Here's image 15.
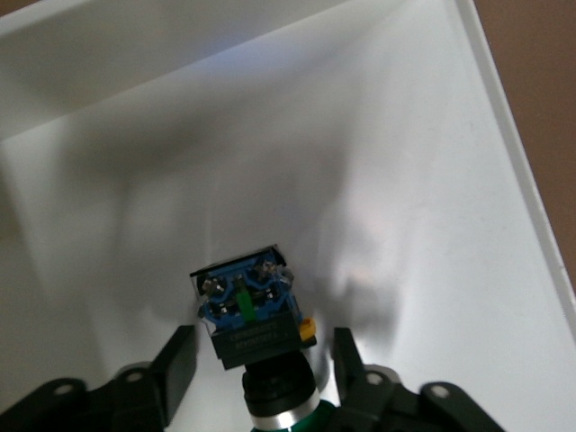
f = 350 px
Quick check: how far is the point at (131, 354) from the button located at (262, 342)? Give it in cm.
7.2 cm.
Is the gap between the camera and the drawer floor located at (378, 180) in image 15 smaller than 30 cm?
Yes.
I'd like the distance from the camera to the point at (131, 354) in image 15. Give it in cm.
16.1 cm.
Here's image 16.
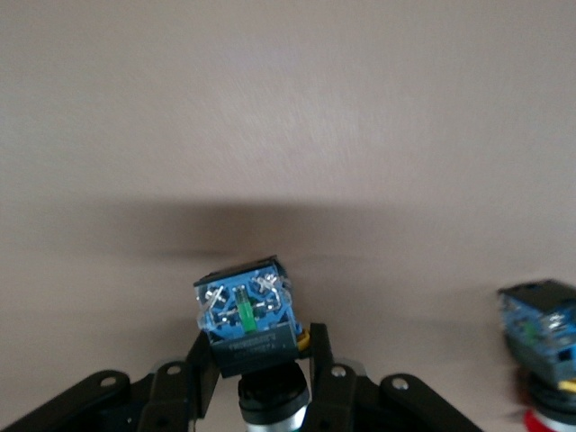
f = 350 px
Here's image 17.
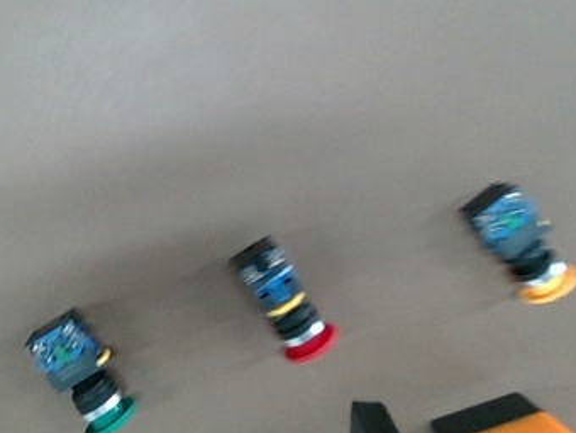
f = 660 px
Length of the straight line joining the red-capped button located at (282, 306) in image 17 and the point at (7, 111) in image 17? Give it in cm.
21.6 cm.
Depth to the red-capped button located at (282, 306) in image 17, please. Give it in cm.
42.2 cm.
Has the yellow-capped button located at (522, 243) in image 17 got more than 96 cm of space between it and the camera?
No.
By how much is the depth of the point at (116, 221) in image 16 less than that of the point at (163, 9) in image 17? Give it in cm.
22.8 cm.
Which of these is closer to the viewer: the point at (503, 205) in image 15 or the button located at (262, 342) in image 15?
The button located at (262, 342) in image 15.
